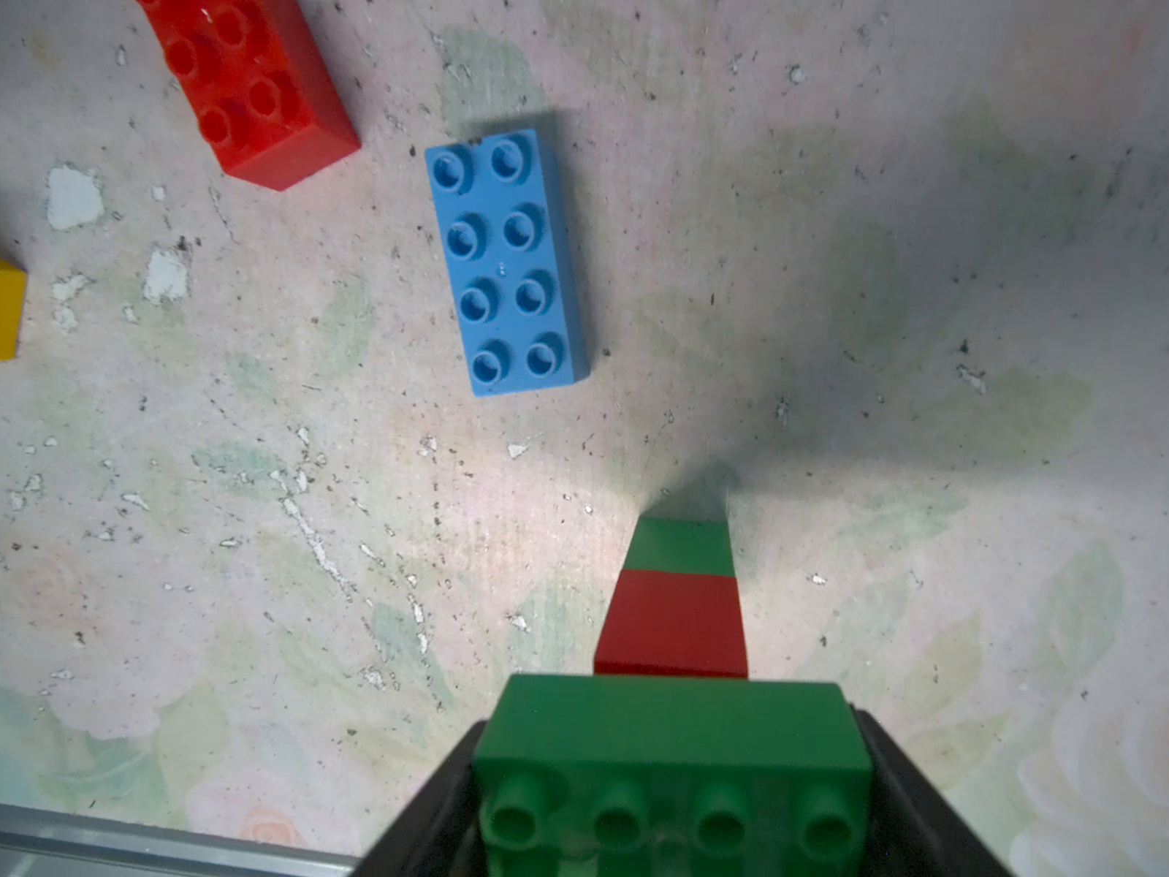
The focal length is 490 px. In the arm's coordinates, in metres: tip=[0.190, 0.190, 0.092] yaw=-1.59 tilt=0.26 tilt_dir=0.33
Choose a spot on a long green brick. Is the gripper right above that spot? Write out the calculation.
Long green brick: pixel (671, 744)
Going straight down, the gripper lands at: (661, 733)
Error right in the picture ≈ 0.003 m
Error up in the picture ≈ 0.013 m, after correcting for the viewing angle (in raw pixels, the point is below the landing spot)
Picture right, in the arm's axes = (cos(yaw), sin(yaw)) = (cos(-1.59), sin(-1.59)) = (-0.019, -1.000)
Picture up, in the arm's axes = (-sin(yaw), cos(yaw)) = (1.000, -0.019)
Move = error right × picture right + error up × picture up = 0.003 × (-0.019, -1.000) + 0.013 × (1.000, -0.019) = (0.013, -0.003) m
Target = tip + move = (0.190, 0.190) + (0.013, -0.003) = (0.203, 0.187) m
Distance to move = √(0.013² + (-0.003)²) = 0.013 m
Lined up (within 0.02 m)? 0.013 < 0.02, so yes
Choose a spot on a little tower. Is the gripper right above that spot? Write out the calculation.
Little tower: pixel (677, 607)
Going straight down, the gripper lands at: (661, 733)
Error right in the picture ≈ 0.001 m
Error up in the picture ≈ 0.008 m
Picture right, in the arm's axes = (cos(yaw), sin(yaw)) = (cos(-1.59), sin(-1.59)) = (-0.019, -1.000)
Picture up, in the arm's axes = (-sin(yaw), cos(yaw)) = (1.000, -0.019)
Move = error right × picture right + error up × picture up = 0.001 × (-0.019, -1.000) + 0.008 × (1.000, -0.019) = (0.008, -0.001) m
Target = tip + move = (0.190, 0.190) + (0.008, -0.001) = (0.198, 0.189) m
Distance to move = √(0.008² + (-0.001)²) = 0.008 m
Lined up (within 0.02 m)? 0.008 < 0.02, so yes
